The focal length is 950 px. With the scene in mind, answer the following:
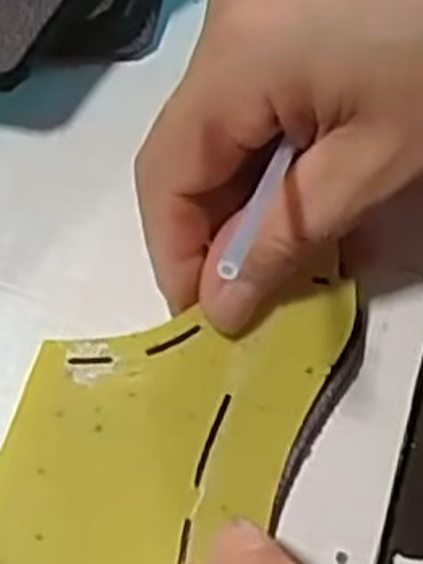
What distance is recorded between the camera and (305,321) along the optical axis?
0.838 ft

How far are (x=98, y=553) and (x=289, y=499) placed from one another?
4.9 centimetres

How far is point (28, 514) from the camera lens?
24.2 centimetres

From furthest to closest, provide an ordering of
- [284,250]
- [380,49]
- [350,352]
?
1. [350,352]
2. [284,250]
3. [380,49]

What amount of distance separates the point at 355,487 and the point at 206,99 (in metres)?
0.107

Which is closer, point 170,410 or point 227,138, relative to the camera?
point 227,138

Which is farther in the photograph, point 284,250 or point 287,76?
point 284,250

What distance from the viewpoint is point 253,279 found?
0.787 ft

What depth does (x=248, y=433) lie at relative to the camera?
0.251 meters

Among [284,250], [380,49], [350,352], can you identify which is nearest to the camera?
[380,49]

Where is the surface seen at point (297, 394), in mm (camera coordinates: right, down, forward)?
(22, 28, 254)

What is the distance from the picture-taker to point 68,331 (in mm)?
264

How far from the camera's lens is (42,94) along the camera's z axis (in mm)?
288

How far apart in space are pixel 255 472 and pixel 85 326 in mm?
60

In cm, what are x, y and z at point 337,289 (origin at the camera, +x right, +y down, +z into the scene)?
(3.4, 0.2, 25.7)

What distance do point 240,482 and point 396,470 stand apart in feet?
0.134

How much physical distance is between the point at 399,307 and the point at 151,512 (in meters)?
0.087

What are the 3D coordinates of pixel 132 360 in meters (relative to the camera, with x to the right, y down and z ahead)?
(-0.021, 0.020, 0.252)

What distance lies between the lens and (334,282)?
0.841 ft

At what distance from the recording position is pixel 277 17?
0.210m

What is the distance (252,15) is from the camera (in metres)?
0.212
